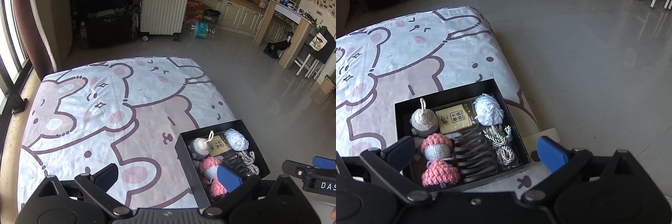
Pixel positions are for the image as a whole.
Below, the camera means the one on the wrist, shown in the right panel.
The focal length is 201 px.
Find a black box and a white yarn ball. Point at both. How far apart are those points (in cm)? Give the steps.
Black box: pixel (447, 96), depth ≈ 38.7 cm
White yarn ball: pixel (489, 110), depth ≈ 35.5 cm
Gap in the image plane ≈ 8.2 cm
Depth gap = 38.7 − 35.5 = 3.2 cm
Straight-line distance = √(gap in the image plane² + depth gap²) = √(8.2² + 3.2²) = 8.8 cm
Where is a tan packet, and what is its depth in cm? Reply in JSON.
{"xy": [455, 119], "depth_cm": 37.9}
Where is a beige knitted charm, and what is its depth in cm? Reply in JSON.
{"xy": [423, 119], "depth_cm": 33.8}
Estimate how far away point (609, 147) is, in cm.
51.4
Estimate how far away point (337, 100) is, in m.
0.452
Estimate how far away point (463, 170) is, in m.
0.296
